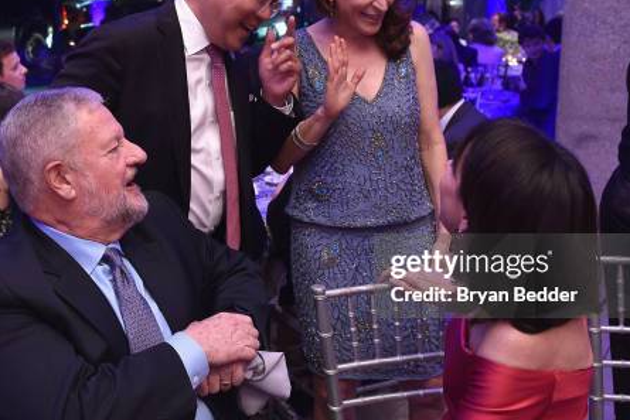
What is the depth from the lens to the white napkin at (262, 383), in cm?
165.4
